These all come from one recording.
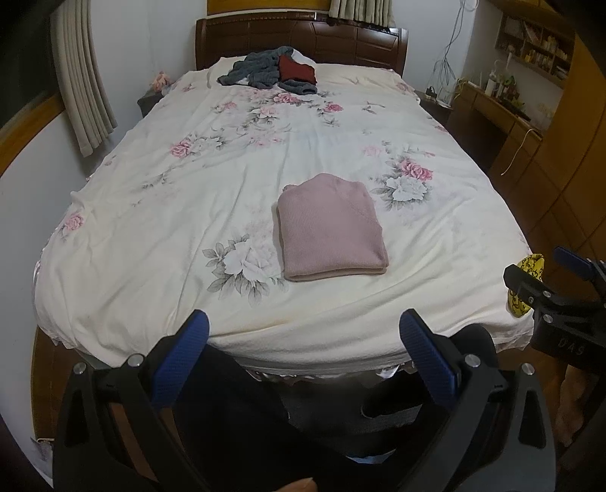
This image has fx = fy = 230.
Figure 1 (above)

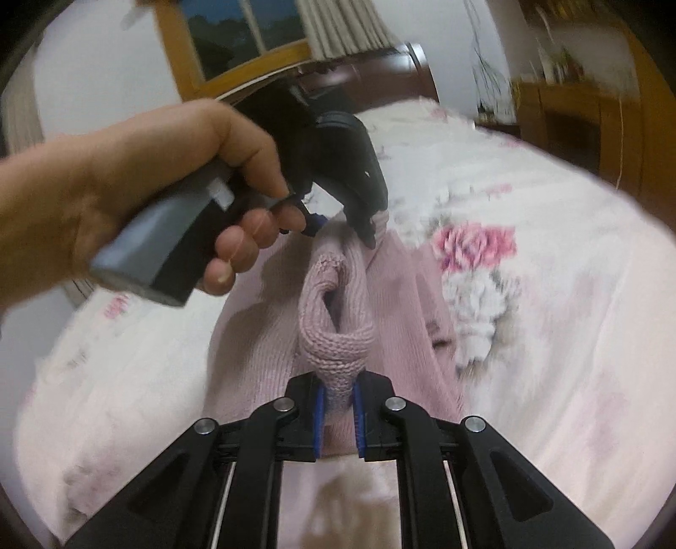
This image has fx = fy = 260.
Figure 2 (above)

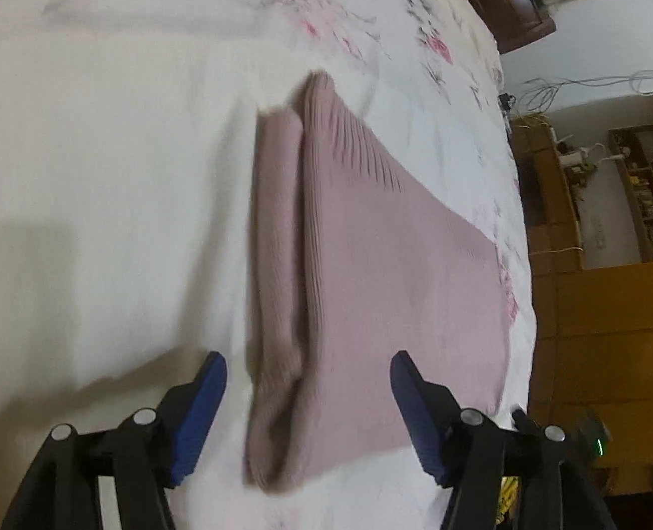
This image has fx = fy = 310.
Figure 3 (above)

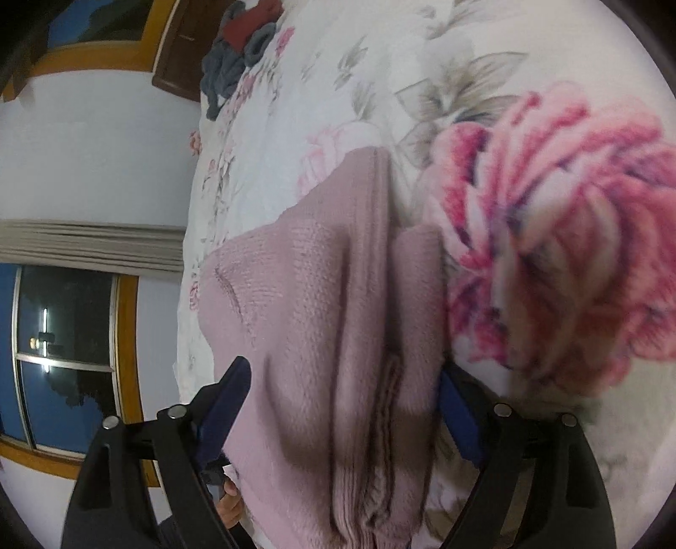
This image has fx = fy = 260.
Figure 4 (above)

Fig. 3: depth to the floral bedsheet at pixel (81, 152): 8.7 centimetres
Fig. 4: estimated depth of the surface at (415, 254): 9.0 centimetres
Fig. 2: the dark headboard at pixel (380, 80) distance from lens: 123.0 centimetres
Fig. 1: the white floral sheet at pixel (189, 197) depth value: 57.3 centimetres
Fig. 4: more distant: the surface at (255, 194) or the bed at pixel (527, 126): the surface at (255, 194)
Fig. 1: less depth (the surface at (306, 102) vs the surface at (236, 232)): the surface at (236, 232)
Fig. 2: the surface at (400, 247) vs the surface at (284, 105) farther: the surface at (400, 247)
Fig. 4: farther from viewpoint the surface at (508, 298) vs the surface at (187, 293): the surface at (187, 293)
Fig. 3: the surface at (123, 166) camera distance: 10.1 centimetres
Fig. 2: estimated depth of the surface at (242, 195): 12.2 centimetres
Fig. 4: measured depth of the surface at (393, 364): 8.9 centimetres
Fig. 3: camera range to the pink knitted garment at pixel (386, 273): 23.3 centimetres
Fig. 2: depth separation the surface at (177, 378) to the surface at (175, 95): 98.4 centimetres
